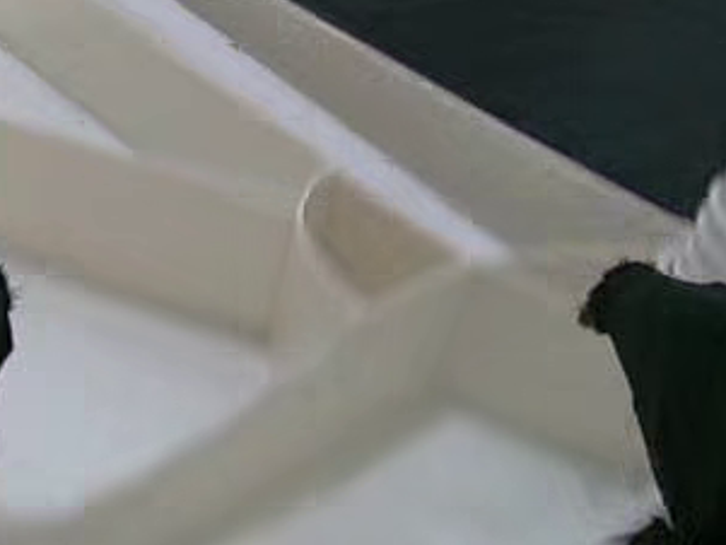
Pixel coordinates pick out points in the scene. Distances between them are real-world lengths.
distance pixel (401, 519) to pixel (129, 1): 16.6 centimetres
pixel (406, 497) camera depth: 16.8 centimetres
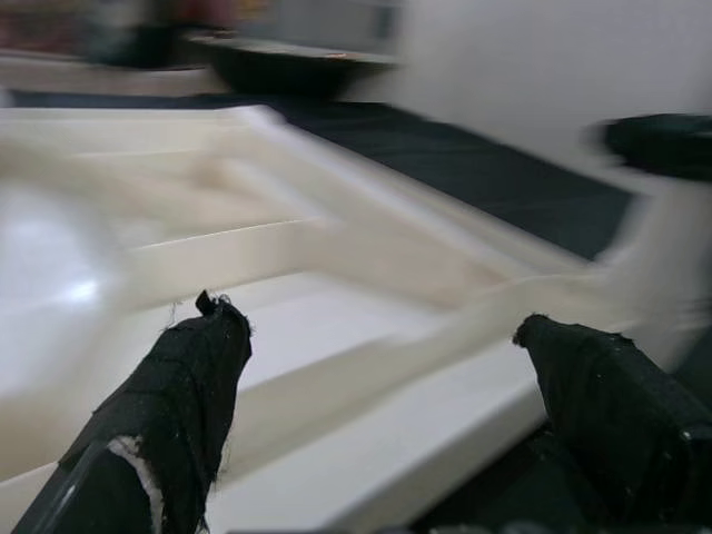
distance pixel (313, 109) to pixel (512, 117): 35.1 centimetres
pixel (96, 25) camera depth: 90.4 centimetres
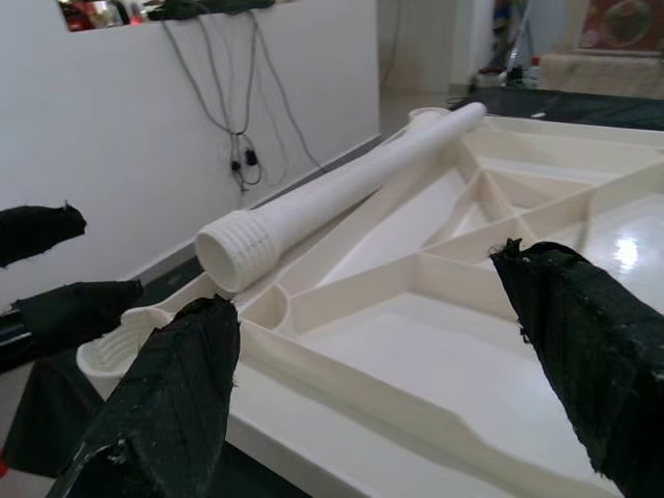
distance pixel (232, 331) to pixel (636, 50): 112.9 centimetres
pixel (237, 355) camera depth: 10.0 centimetres
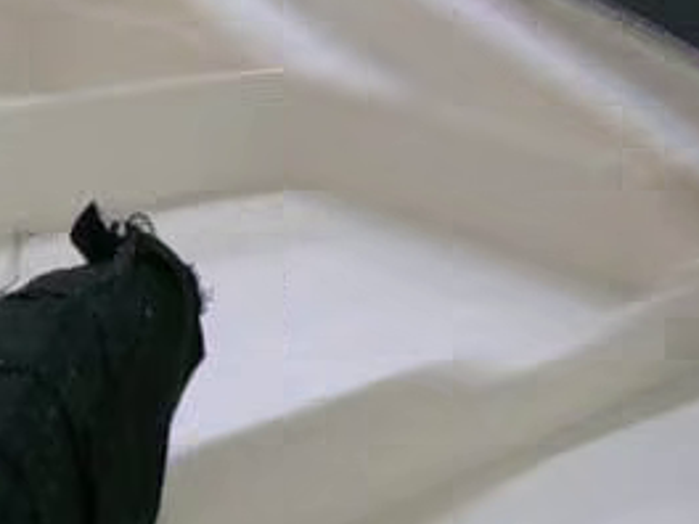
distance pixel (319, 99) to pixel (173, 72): 4.8 centimetres
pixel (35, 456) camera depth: 7.2 centimetres
